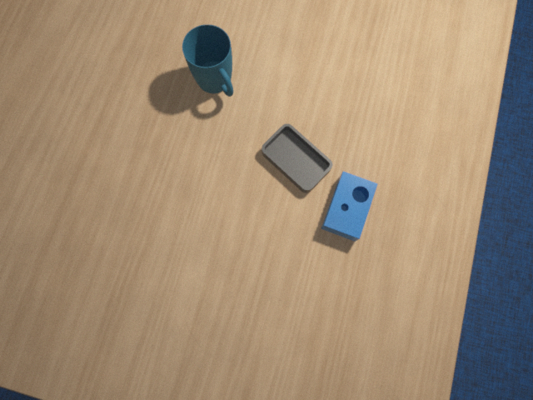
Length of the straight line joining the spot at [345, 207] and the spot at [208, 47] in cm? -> 34.6 centimeters
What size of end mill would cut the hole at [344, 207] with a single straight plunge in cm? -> 1.2 centimeters
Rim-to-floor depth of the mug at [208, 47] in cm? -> 9.0 centimeters
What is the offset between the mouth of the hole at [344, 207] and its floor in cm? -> 1.6 centimeters
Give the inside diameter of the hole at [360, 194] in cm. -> 2.6 centimeters
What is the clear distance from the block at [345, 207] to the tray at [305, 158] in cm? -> 1.8 centimeters
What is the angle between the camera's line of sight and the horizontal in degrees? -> 77°
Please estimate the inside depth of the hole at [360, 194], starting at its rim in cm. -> 2.6 centimeters
